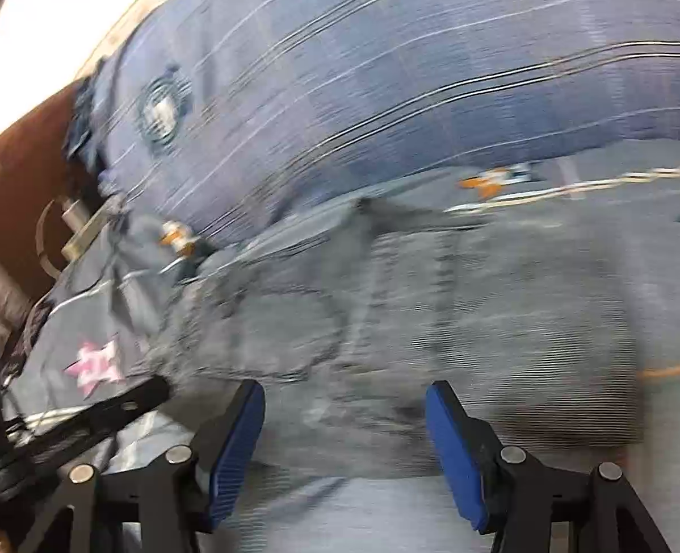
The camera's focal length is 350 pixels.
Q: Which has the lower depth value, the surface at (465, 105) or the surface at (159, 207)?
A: The surface at (465, 105)
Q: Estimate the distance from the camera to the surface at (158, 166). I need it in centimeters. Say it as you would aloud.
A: Fifty-four centimetres
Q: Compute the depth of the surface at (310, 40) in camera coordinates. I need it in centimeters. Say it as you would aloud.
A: Thirty-seven centimetres
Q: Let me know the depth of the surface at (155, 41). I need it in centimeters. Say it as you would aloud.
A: Forty-three centimetres
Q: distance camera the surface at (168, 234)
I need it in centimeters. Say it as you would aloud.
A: Fifty-seven centimetres
